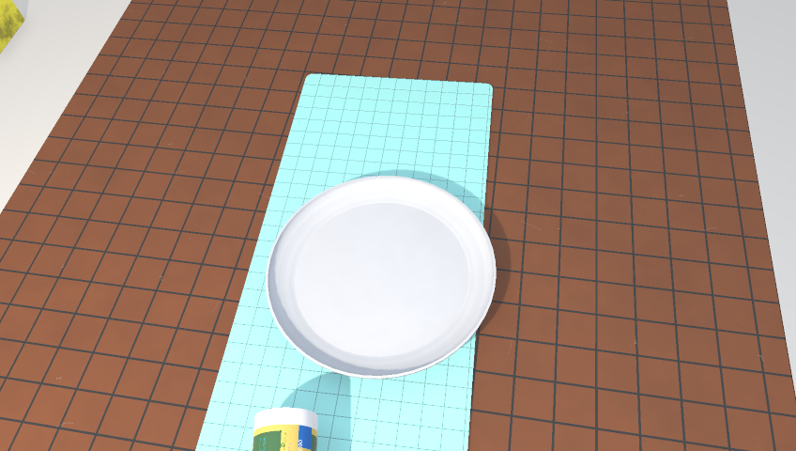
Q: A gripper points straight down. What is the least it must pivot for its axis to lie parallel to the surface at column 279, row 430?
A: 89°
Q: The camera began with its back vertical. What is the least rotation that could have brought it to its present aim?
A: 57°
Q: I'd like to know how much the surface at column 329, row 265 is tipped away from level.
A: 0°
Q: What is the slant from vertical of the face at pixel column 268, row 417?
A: 69°
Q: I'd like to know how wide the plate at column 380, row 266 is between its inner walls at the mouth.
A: 10 inches
